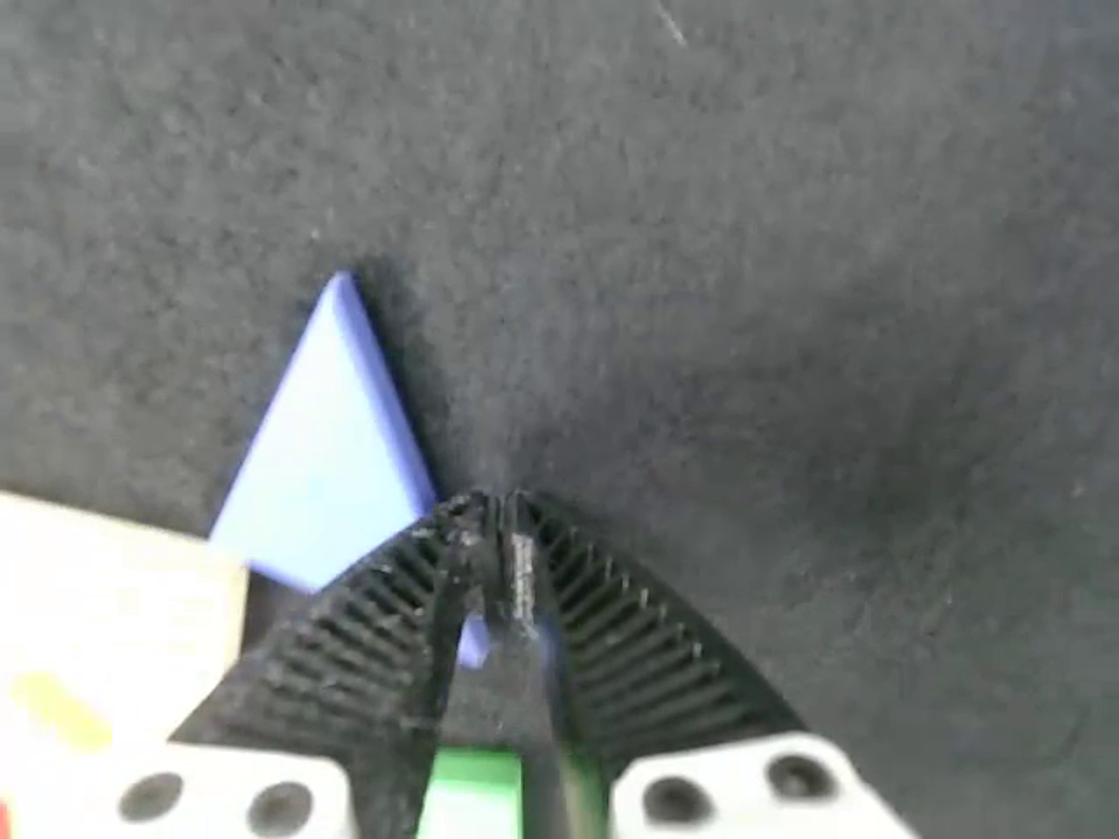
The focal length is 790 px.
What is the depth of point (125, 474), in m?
0.126
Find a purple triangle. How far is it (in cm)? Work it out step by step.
Location: (329, 453)
Edge pixels: (270, 407), (429, 481)
Apparent size = √((429 − 270)² + (481 − 407)²) = 175 px
True size ≈ 2.6 cm
Depth = focal length × true size / apparent size = 790 × 2.6 / 175 = 11.7 cm
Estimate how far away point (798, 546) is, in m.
0.128
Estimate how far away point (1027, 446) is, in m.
0.120
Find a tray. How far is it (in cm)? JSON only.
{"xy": [105, 595], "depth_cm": 13.1}
